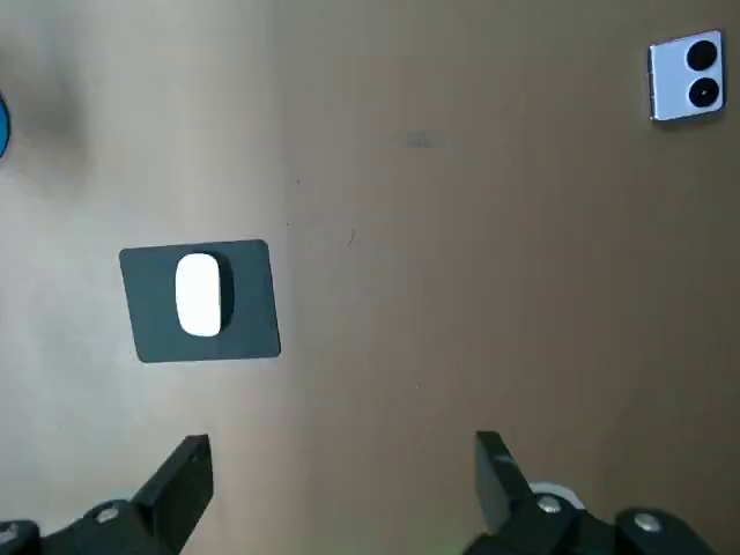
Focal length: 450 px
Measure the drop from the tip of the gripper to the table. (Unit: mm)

432 millimeters

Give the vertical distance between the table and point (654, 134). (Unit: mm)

0 millimeters

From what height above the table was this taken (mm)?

575 millimeters

